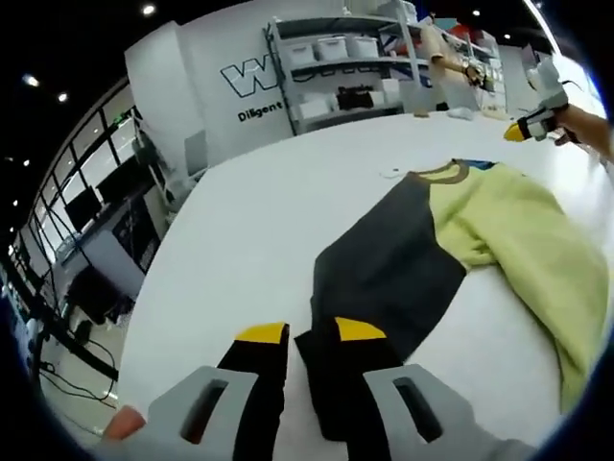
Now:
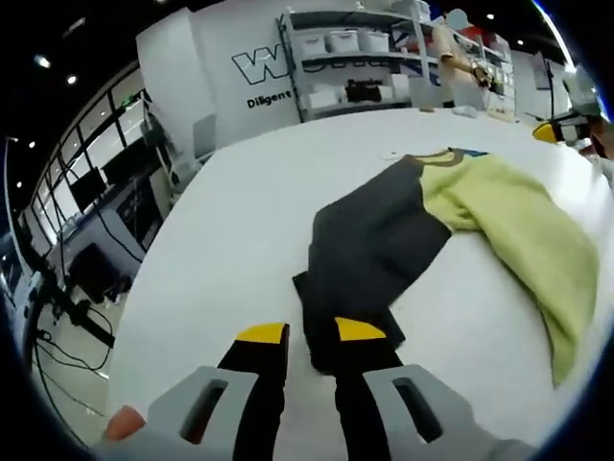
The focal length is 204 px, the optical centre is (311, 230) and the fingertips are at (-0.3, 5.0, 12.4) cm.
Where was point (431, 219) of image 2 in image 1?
[444, 256]
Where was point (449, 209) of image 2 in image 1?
[463, 242]
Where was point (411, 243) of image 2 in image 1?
[424, 288]
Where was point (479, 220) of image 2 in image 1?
[493, 250]
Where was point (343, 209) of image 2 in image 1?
[347, 249]
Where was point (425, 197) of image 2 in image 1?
[437, 227]
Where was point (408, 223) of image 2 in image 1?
[420, 263]
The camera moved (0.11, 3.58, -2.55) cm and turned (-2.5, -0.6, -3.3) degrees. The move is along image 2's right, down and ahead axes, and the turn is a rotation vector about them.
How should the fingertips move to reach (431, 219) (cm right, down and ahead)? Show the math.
Match in image 1: (444, 256)
Lens distortion: too large to triangulate
Depth ≈ 18.6 cm
Right of the camera ≈ 12.5 cm
Down from the camera ≈ -1.1 cm
From the fingertips = (right, down, depth) − fingertips = (12.5, -1.1, 18.6) − (-0.3, 5.0, 12.4) = (12.8, -6.1, 6.2) cm
Is that point where the fingertips would close? no
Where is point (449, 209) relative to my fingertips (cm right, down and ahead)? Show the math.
Match in image 1: (463, 242)
Lens distortion: too large to triangulate
Depth ≈ 19.0 cm
Right of the camera ≈ 15.5 cm
Down from the camera ≈ -2.3 cm
From the fingertips = (right, down, depth) − fingertips = (15.5, -2.3, 19.0) − (-0.3, 5.0, 12.4) = (15.8, -7.3, 6.6) cm
Is that point where the fingertips would close? no
